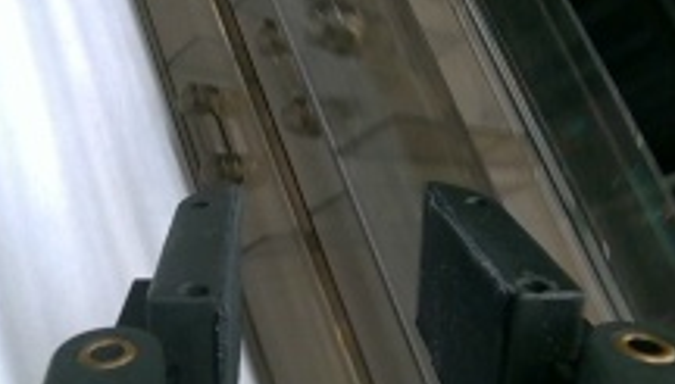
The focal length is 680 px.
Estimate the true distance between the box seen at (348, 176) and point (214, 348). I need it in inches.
roughly 4.5 inches
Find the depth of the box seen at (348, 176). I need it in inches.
roughly 7.3 inches
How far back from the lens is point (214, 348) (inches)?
roughly 2.9 inches
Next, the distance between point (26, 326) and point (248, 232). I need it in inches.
roughly 2.9 inches
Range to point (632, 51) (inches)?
roughly 71.7 inches
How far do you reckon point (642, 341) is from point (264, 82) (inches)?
roughly 5.8 inches
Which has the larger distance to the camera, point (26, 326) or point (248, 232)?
point (248, 232)
